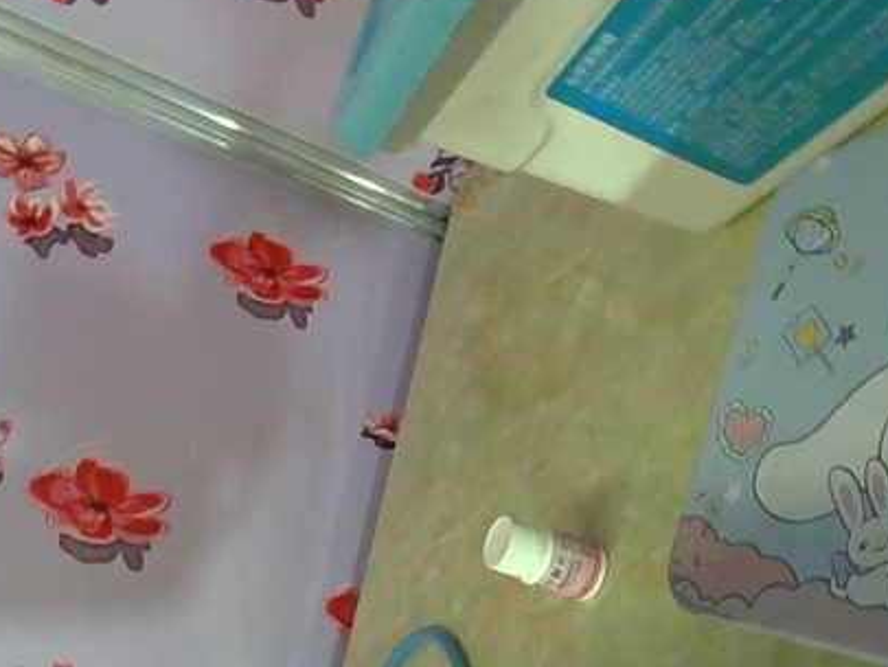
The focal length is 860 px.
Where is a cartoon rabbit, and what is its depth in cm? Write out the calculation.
Position in the image: (880, 540)
Endpoints: (868, 461), (871, 606)
Size in pixels = √((871 - 868)² + (606 - 461)²) = 145 px
Real size ≈ 3.2 cm
Depth = focal length · real size / size in pixels = 860 · 3.2 / 145 = 19.0 cm
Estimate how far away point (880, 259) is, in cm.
19.8
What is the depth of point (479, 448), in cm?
57.3
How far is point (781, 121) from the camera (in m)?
0.319
